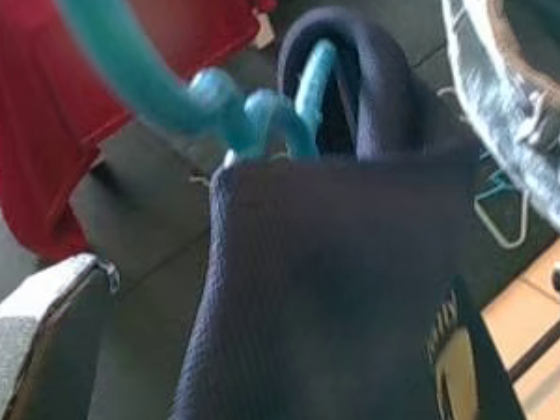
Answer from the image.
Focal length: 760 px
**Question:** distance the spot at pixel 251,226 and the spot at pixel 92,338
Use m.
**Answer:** 0.036

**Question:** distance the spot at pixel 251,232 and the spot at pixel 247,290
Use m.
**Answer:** 0.010

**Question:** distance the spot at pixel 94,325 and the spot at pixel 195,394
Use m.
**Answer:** 0.031

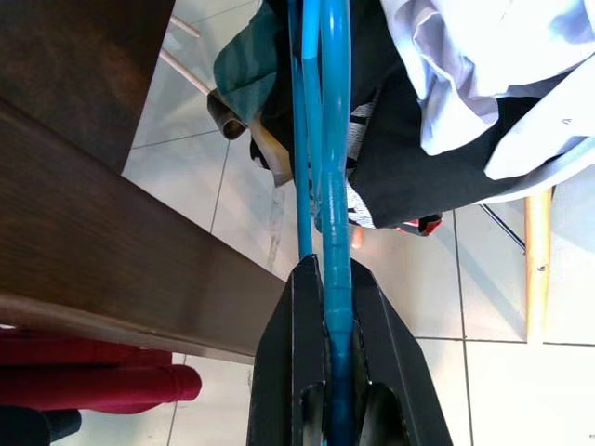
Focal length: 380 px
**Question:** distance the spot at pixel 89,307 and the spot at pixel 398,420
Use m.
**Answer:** 0.113

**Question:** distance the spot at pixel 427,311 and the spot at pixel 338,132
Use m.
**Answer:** 0.669

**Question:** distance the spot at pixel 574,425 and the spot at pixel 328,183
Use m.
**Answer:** 0.684

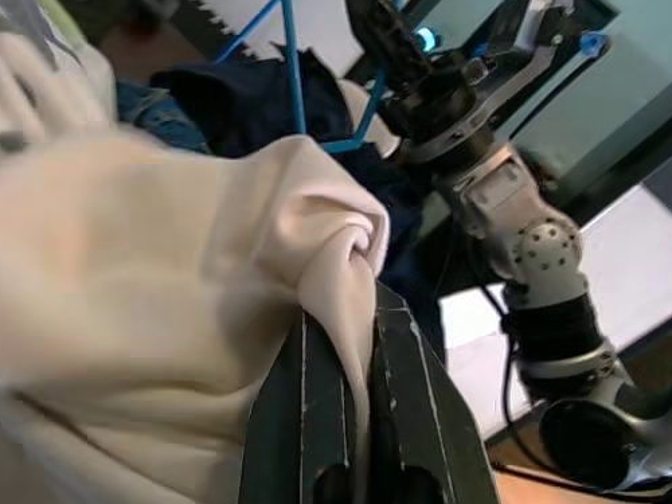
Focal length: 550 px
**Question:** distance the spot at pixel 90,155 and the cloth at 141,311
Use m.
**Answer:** 0.036

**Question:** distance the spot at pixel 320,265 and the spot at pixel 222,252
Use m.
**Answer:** 0.024

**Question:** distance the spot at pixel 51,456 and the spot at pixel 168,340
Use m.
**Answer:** 0.025

